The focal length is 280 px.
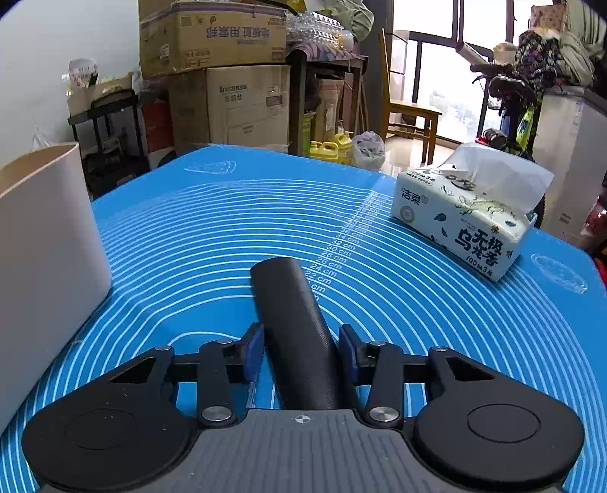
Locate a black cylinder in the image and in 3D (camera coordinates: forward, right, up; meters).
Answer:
[288,300], at (0.150, -0.008, -0.018)

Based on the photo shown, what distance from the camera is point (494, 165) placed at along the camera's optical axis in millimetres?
209

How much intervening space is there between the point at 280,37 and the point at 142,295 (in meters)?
1.086

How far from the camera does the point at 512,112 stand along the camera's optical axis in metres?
0.496

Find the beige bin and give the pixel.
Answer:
(46, 246)

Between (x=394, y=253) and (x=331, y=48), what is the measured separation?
1.275 meters

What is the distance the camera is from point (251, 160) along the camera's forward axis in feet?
1.393

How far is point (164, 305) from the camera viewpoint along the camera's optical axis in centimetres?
19.0

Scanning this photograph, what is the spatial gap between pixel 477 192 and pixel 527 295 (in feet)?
0.354

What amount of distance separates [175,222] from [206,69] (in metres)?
0.691

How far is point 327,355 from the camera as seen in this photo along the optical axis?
0.416 feet

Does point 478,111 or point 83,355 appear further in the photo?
point 478,111

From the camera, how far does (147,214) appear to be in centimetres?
29.4

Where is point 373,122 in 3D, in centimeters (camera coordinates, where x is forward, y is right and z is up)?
(187.5, 52.6, 107.8)

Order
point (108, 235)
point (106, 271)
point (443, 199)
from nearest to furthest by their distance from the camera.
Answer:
point (106, 271)
point (443, 199)
point (108, 235)

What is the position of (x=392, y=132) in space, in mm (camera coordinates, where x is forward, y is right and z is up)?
(1723, 612, 928)

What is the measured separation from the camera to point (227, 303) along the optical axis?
0.194 metres

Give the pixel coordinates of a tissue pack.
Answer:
(467,219)

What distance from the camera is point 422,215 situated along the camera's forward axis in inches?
10.08

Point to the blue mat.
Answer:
(190, 246)

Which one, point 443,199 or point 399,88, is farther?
point 399,88
